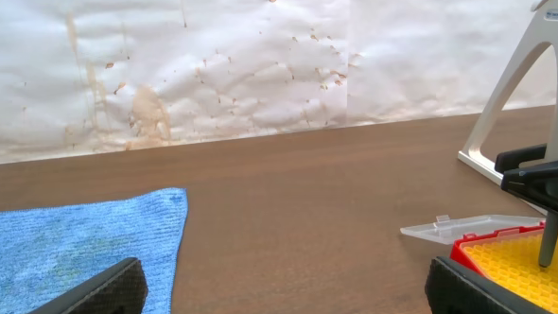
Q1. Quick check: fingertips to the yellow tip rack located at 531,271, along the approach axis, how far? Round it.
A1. 12 centimetres

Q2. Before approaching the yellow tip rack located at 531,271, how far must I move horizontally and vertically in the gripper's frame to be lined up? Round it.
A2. Right 19 centimetres / down 11 centimetres

